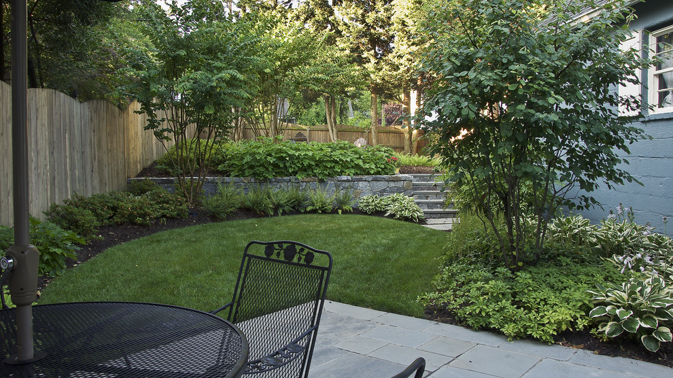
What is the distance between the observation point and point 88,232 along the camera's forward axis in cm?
523

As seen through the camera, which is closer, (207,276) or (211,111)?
(207,276)

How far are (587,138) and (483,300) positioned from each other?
155 cm

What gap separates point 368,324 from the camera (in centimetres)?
329

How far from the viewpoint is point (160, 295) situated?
3814mm

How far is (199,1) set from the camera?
7.14 meters

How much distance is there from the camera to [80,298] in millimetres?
3629

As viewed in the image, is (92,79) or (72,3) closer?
(72,3)

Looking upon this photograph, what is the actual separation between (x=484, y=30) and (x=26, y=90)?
3237 millimetres

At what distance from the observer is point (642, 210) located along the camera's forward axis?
196 inches

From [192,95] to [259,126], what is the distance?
262 inches

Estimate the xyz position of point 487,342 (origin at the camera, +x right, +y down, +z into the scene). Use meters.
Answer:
(0.99, 1.01, 2.93)

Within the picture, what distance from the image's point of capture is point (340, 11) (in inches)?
664

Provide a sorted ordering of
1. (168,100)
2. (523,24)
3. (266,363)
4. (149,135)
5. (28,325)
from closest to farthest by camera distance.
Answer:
(28,325)
(266,363)
(523,24)
(168,100)
(149,135)

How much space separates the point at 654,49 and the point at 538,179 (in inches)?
125

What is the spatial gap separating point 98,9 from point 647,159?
7.53m

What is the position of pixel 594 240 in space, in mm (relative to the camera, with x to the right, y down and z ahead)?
(2420, 481, 4199)

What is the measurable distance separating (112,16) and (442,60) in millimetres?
6548

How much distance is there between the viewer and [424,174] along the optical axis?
9820 mm

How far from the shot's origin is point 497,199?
16.1 ft

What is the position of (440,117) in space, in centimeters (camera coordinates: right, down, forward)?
(87, -60, 377)

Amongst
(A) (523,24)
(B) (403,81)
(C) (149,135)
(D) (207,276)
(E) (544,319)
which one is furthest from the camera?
(B) (403,81)

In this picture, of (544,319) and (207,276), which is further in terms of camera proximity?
(207,276)
